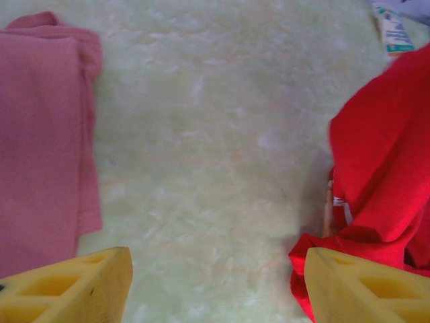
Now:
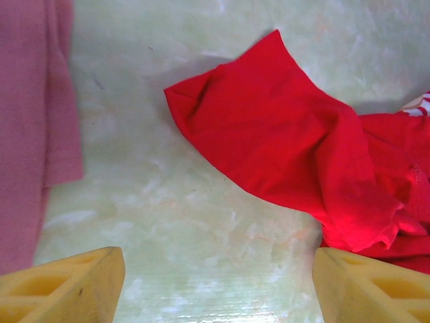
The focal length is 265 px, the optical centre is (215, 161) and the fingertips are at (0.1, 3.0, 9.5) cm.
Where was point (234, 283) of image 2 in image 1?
[218, 307]
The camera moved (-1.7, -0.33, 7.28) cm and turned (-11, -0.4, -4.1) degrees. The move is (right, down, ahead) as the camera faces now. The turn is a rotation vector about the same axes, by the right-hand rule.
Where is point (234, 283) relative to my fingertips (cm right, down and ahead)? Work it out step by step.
In image 1: (218, 307)
Lens distortion: small
Corrected for the turn = (218, 307) rotated by (11, 0.4, 4.1) degrees = (212, 246)
Disparity in y = 246 - 283 = -37 px
Pixels from centre = 246 - 161 = 85 px
Depth = (focal length * move down - pixels from centre * move ahead) / disparity = (265 * (-0.33) - 85 * 7.28) / (-37) = (-87.45 - 618.8) / (-37) = -706.25 / (-37) = 19.1 cm
Right of the camera = (x - centre x) * depth / focal length = (234 - 215) * 19.1 / 265 = 1.4 cm
Down from the camera = (y - centre y) * depth / focal length = (283 - 161) * 19.1 / 265 = 8.8 cm
Offset = (right, down, depth) - fingertips = (1.4, 8.8, 19.1) - (0.1, 3.0, 9.5) = (1.3, 5.8, 9.6) cm
Between the fingers? no
